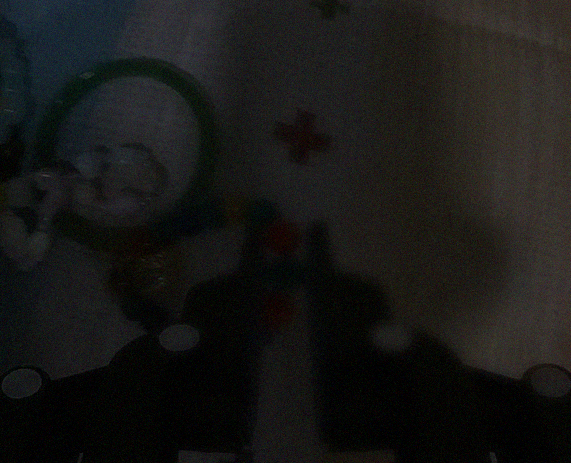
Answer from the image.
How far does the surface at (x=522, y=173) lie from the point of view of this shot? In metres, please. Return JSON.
{"answer_m": 0.171}
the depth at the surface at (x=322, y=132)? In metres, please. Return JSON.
{"answer_m": 0.176}
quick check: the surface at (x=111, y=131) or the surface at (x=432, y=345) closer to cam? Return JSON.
{"answer": "surface at (x=432, y=345)"}
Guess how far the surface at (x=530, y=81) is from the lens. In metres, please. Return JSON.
{"answer_m": 0.178}
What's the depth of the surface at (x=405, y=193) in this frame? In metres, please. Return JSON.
{"answer_m": 0.171}
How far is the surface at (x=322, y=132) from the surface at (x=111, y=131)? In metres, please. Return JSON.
{"answer_m": 0.079}
